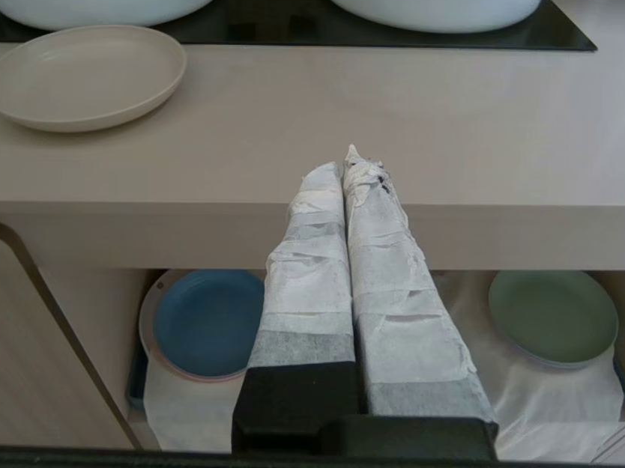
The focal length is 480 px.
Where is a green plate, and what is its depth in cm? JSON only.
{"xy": [552, 316], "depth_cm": 77.3}
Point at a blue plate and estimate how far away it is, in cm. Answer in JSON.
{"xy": [207, 323], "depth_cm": 76.1}
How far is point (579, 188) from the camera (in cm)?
40.1
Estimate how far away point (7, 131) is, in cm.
43.6
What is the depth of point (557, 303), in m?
0.788
